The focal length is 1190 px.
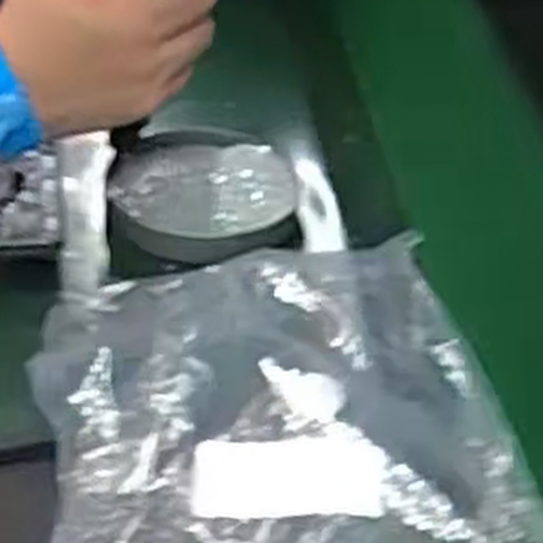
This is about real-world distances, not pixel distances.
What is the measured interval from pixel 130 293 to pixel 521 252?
542mm

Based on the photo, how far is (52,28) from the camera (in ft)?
1.924

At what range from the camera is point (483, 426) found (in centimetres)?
54.5

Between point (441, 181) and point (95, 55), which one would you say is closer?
point (95, 55)

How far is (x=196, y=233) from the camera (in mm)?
643

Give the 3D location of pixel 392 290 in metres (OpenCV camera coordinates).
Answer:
(0.061, 0.010, 0.602)

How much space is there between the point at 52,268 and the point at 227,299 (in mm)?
103

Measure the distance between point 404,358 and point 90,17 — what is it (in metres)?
0.223

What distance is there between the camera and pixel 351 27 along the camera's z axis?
103.0 centimetres

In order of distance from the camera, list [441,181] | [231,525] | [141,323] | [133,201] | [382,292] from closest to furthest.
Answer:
[231,525]
[141,323]
[382,292]
[133,201]
[441,181]

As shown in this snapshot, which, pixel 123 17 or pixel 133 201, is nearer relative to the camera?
pixel 123 17

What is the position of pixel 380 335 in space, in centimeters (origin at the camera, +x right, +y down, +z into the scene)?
(5.2, 3.1, 56.6)

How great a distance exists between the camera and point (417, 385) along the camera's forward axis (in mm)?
561

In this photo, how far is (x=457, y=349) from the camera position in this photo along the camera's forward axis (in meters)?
0.578

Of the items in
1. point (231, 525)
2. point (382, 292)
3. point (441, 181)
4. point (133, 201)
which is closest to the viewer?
point (231, 525)

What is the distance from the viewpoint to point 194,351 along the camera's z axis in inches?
20.69

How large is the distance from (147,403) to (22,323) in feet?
0.332

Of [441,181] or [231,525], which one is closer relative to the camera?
[231,525]

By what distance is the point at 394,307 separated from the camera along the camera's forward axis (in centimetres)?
59.2

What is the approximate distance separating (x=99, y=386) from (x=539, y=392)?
74.4 cm

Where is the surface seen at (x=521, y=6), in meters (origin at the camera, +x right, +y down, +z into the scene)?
(0.216, -0.228, 1.049)

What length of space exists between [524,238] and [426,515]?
1.944 ft

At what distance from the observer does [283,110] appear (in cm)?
83.7
